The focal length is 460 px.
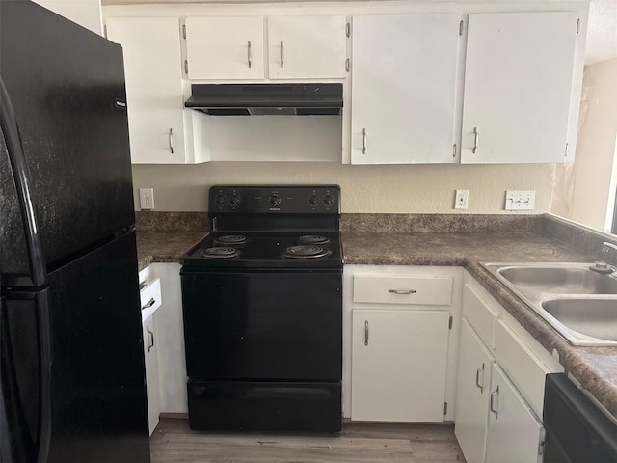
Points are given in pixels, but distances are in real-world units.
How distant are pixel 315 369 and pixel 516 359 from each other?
3.23 ft

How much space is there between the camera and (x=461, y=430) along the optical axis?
205 cm

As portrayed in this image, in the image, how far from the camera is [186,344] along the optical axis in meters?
2.14

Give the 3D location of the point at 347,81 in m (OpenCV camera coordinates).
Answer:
(0.19, -0.72, 2.19)

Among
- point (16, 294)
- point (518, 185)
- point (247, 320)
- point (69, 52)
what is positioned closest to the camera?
point (16, 294)

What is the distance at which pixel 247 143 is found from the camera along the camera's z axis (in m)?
2.56

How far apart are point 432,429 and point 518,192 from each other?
1.34m

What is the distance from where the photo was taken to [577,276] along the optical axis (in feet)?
5.98

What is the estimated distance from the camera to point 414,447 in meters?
2.17

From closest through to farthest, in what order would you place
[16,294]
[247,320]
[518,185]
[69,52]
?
[16,294]
[69,52]
[247,320]
[518,185]

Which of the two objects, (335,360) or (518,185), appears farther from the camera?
(518,185)

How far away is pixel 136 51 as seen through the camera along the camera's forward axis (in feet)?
7.19

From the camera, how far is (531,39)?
6.88ft

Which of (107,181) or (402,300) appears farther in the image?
(402,300)

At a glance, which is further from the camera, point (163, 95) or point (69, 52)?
point (163, 95)

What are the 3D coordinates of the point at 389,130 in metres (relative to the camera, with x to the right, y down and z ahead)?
(0.39, -0.49, 2.21)

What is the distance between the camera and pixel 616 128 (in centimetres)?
332

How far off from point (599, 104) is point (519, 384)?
3055mm

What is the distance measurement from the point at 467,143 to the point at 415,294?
77 cm

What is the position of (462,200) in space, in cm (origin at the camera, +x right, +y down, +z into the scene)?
(86, -17, 256)

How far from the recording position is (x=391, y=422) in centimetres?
231

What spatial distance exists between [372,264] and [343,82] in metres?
0.88

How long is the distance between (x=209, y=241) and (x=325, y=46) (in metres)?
1.12
